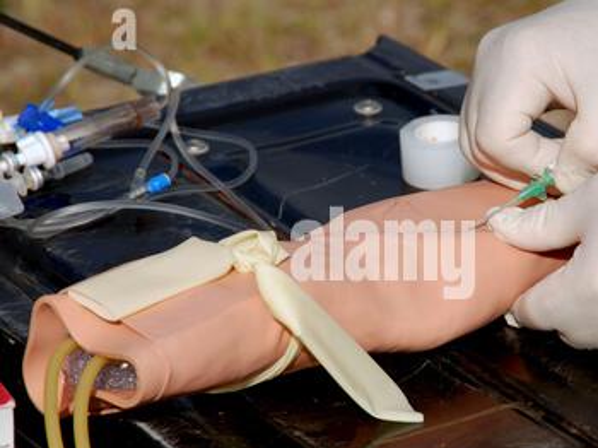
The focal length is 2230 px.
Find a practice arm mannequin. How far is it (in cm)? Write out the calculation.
Pixel: (250, 332)
Opposite edges: (24, 373), (562, 255)
Size in pixels = sqrt((562 - 24)^2 + (373 - 255)^2) = 551 px
Physical size: about 35.8 cm
Distance from the camera = focal length * physical size / size in pixels = 2230 * 35.8 / 551 = 144.9 cm
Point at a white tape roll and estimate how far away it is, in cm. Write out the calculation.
Pixel: (434, 154)
Opposite edges: (416, 120), (451, 185)
Size in pixels = sqrt((451 - 416)^2 + (185 - 120)^2) = 74 px
Physical size: about 5.8 cm
Distance from the camera = focal length * physical size / size in pixels = 2230 * 5.8 / 74 = 174.8 cm
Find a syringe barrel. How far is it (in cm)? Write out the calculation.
Pixel: (110, 123)
Opposite edges: (58, 137), (159, 105)
Size in pixels = sqrt((159 - 58)^2 + (137 - 105)^2) = 106 px
Physical size: about 8.5 cm
Distance from the camera = focal length * physical size / size in pixels = 2230 * 8.5 / 106 = 178.8 cm
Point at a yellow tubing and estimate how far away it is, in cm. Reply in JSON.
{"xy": [57, 430], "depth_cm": 137.8}
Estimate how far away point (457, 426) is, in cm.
145.4
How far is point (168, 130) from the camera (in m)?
1.813
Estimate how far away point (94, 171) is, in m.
1.771
